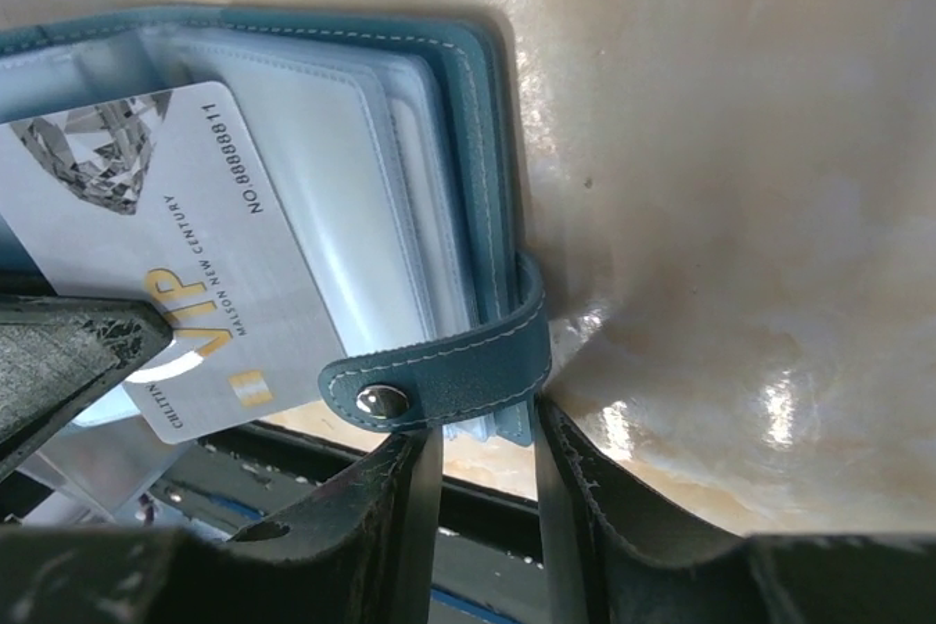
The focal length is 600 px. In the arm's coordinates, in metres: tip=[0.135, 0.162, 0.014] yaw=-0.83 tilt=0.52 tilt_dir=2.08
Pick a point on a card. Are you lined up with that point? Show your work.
Card: at (126, 185)
Where the gripper would land: (502, 392)
Gap right in the image ≈ -0.075 m
Gap up in the image ≈ 0.053 m
Image right, in the arm's axes = (cos(yaw), sin(yaw)) = (cos(-0.83), sin(-0.83)) = (0.675, -0.738)
Image up, in the arm's axes = (-sin(yaw), cos(yaw)) = (0.738, 0.675)
Move = gap right * image right + gap up * image up = -0.075 * (0.675, -0.738) + 0.053 * (0.738, 0.675) = (-0.012, 0.091) m
New position = tip + move = (0.135, 0.162) + (-0.012, 0.091) = (0.123, 0.253) m
Length of the move = sqrt((-0.012)^2 + 0.091^2) = 0.092 m
Lined up (within 0.02 m)? 0.092 >= 0.02, so no
